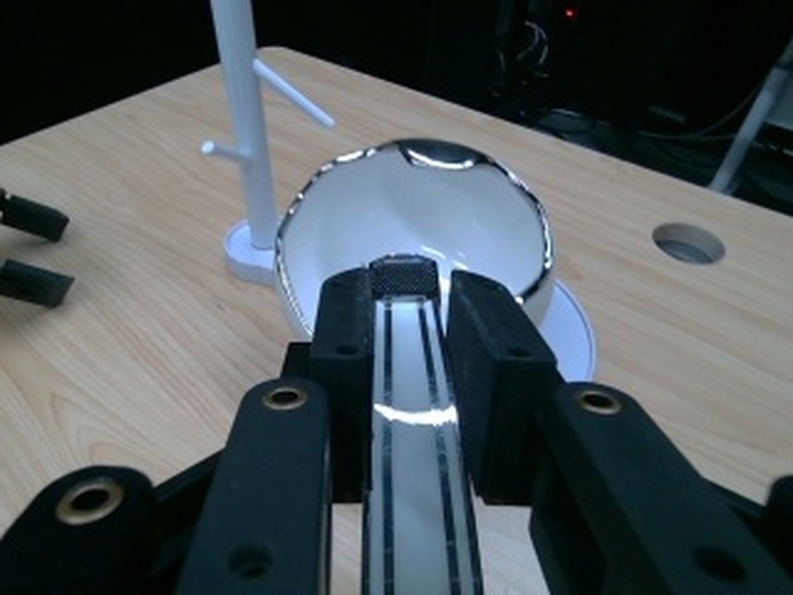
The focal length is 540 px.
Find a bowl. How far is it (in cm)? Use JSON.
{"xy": [415, 194], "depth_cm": 30.6}
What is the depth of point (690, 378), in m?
0.307
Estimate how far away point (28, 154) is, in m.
0.494
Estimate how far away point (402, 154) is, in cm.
26.0
